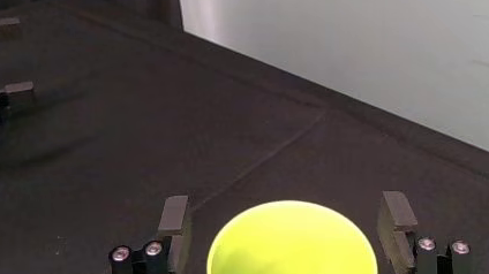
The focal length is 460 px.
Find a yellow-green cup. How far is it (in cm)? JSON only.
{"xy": [283, 250], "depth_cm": 20.9}
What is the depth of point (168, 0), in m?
0.905
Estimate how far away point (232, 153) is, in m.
0.398
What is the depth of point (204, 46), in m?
0.593
